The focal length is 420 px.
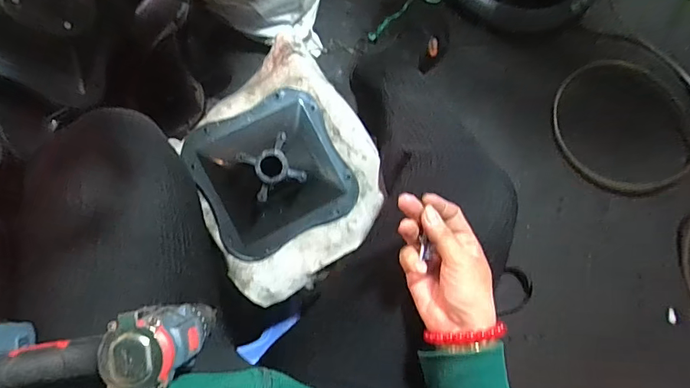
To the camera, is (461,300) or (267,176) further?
(267,176)

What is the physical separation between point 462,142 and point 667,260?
0.725m

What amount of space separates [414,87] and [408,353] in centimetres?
38.7

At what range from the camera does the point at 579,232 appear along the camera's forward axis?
894 mm

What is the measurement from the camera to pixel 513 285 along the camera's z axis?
0.845 m

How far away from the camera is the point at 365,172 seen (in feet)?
1.899

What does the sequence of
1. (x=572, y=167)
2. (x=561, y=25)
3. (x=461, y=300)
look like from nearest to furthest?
(x=461, y=300), (x=572, y=167), (x=561, y=25)

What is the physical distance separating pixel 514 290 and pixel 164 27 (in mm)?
778

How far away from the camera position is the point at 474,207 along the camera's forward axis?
1.470ft

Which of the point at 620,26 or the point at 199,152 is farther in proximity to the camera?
the point at 620,26

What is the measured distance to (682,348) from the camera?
35.97 inches

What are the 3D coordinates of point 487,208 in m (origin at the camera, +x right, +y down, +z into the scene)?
(0.148, 0.015, 0.443)

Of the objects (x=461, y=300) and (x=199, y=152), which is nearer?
(x=461, y=300)

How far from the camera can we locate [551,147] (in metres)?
0.869

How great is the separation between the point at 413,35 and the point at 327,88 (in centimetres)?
25.8

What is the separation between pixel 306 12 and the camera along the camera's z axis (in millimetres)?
791

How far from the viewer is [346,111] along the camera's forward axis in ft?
1.944

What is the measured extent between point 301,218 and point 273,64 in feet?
0.739

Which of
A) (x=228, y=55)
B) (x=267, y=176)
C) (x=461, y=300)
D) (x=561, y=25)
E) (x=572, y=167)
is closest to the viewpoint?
(x=461, y=300)

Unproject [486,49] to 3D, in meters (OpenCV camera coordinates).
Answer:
(0.312, -0.318, 0.938)

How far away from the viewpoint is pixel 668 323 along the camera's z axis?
3.015 feet

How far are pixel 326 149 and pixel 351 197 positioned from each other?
7.2 centimetres

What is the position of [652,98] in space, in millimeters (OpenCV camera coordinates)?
(700, -218, 971)
